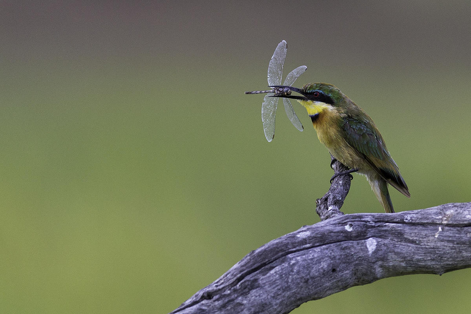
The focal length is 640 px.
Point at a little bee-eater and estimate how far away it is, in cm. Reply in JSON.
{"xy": [350, 136], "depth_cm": 45.8}
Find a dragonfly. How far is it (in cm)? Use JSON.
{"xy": [278, 91], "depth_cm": 44.2}
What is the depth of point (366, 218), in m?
0.328
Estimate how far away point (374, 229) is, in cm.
32.6
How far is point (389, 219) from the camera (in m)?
0.327
